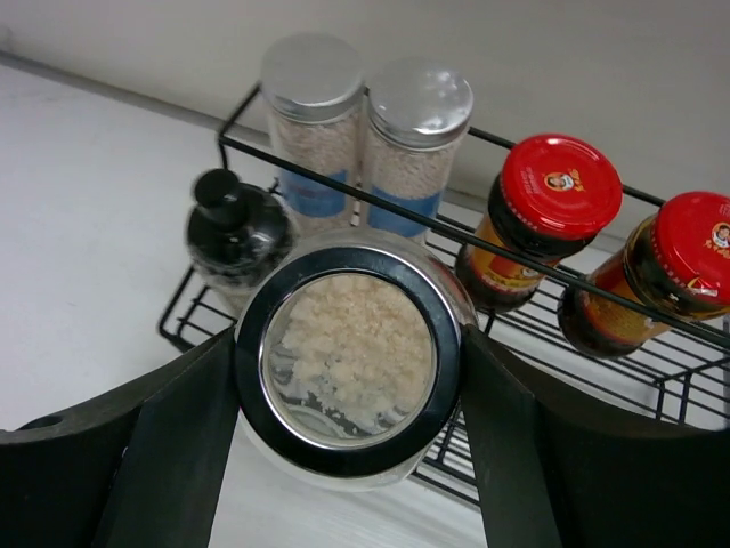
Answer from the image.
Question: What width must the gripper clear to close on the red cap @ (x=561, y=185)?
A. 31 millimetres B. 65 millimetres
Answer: B. 65 millimetres

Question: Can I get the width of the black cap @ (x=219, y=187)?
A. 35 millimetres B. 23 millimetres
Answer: B. 23 millimetres

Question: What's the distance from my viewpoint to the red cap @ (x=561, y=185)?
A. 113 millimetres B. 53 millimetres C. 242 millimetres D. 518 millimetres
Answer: C. 242 millimetres

